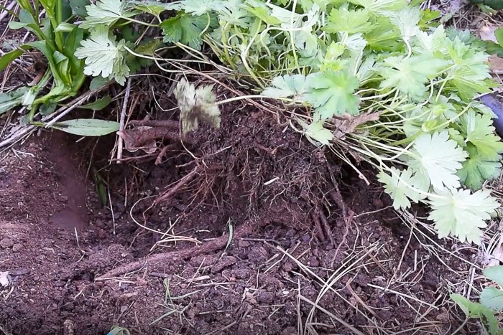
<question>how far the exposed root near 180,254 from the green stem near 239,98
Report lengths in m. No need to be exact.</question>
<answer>Approx. 0.16 metres</answer>
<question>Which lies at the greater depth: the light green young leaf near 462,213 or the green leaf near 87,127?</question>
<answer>The green leaf</answer>
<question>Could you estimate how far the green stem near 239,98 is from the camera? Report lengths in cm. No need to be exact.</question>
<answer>Approx. 68 centimetres</answer>
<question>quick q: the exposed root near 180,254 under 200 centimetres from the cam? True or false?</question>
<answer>True</answer>
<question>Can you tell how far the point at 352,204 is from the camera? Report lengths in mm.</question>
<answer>Approx. 734 millimetres</answer>
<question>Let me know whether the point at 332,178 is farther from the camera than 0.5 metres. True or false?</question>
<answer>True</answer>
